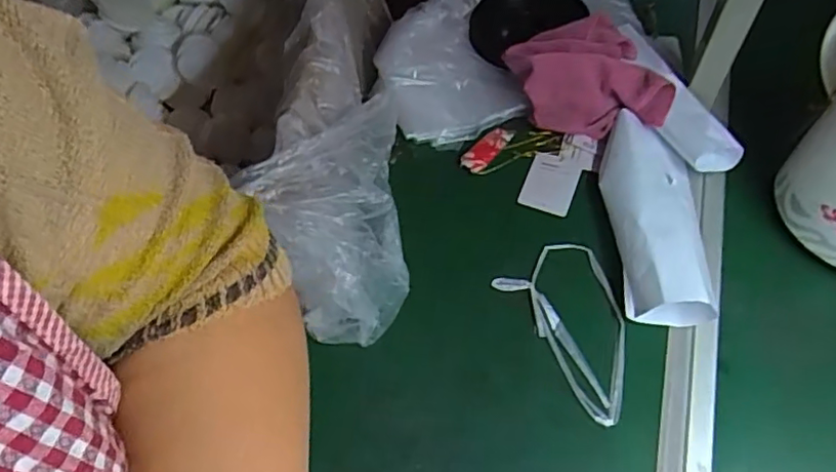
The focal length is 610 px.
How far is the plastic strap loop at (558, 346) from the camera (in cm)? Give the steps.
Edge pixels: (500, 276), (614, 425)
True span ≈ 16.8 cm
Span in pixels = √((614 − 500)² + (425 − 276)²) = 188 px
Distance from the camera = focal length × true span / span in pixels = 610 × 16.8 / 188 = 54.5 cm
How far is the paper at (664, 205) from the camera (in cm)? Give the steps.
Edge pixels: (629, 110), (674, 326)
True span ≈ 20.8 cm
Span in pixels = √((674 − 629)² + (326 − 110)²) = 221 px
Distance from the camera = focal length × true span / span in pixels = 610 × 20.8 / 221 = 57.4 cm
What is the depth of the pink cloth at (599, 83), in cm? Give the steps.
Edge pixels: (521, 84), (673, 84)
True span ≈ 16.4 cm
Span in pixels = 673 − 521 = 152 px
Distance from the camera = focal length × true span / span in pixels = 610 × 16.4 / 152 = 65.8 cm
